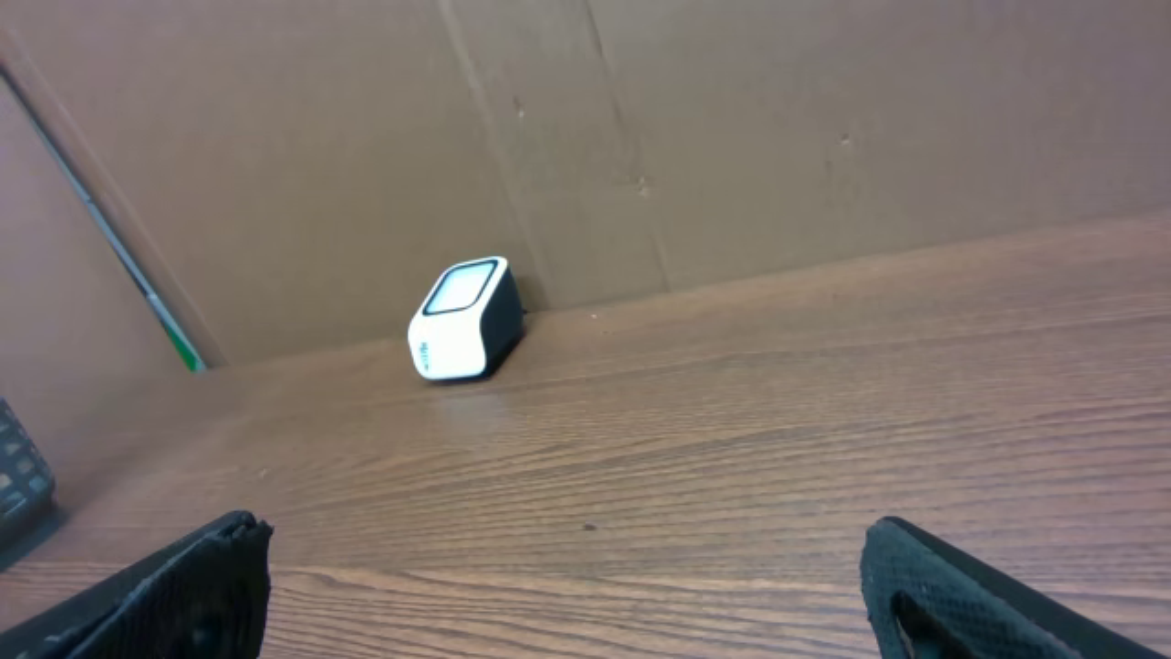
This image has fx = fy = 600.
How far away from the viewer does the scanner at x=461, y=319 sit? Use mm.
582
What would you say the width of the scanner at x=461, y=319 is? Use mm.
124
